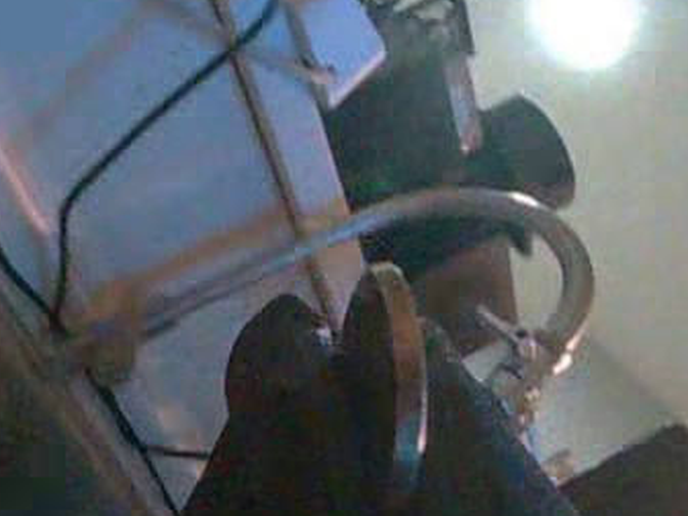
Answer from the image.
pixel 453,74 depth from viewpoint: 69 centimetres.
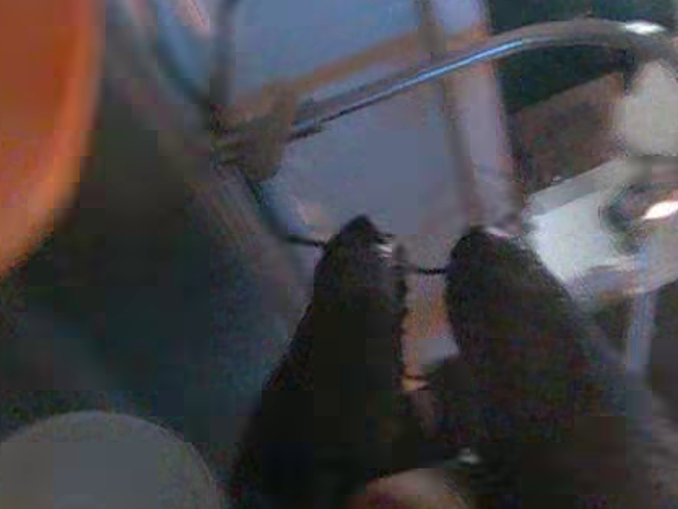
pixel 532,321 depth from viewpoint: 7 centimetres.
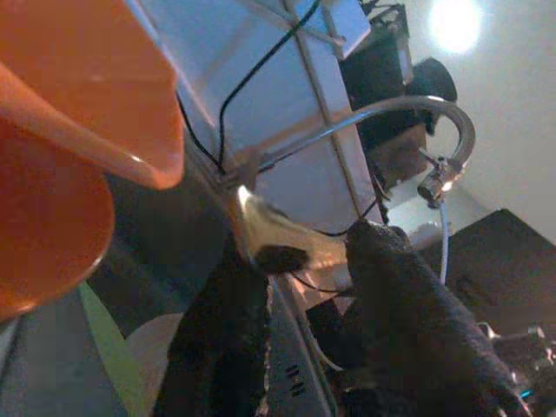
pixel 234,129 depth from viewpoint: 53 centimetres.
